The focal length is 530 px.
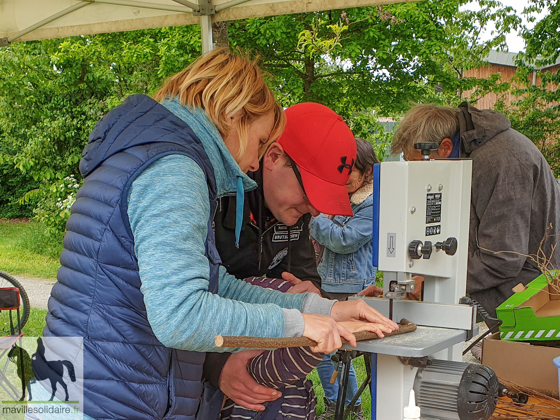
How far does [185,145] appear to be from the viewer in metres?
1.00

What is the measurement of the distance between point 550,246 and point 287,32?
4.13 meters

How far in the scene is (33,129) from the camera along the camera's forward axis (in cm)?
776

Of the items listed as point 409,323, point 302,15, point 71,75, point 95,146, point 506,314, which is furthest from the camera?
point 71,75

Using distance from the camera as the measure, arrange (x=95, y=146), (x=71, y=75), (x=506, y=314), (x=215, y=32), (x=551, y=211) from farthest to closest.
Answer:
(x=71, y=75) → (x=215, y=32) → (x=551, y=211) → (x=506, y=314) → (x=95, y=146)

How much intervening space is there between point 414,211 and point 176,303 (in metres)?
0.76

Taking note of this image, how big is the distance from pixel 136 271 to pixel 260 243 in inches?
29.4

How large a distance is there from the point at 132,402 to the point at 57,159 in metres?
7.39

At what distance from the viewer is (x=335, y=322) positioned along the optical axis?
1148mm

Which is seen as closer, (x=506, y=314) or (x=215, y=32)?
(x=506, y=314)

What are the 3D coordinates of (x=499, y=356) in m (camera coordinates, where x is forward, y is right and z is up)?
(1.74, 0.73, -0.49)

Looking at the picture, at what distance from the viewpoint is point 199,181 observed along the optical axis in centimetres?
99

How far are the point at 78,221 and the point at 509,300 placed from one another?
144 centimetres

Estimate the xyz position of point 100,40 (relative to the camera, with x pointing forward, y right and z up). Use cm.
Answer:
(619, -211, 199)

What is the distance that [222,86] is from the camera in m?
1.16

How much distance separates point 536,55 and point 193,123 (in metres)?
8.36

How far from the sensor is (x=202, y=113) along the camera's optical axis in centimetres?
112

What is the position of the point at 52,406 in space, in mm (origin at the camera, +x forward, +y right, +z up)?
(1038, -448, -387)

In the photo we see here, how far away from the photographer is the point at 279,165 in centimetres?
162

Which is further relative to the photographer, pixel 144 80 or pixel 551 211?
pixel 144 80

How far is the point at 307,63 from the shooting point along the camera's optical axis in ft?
19.9

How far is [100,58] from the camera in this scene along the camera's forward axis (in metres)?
7.00

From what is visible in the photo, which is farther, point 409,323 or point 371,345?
point 409,323
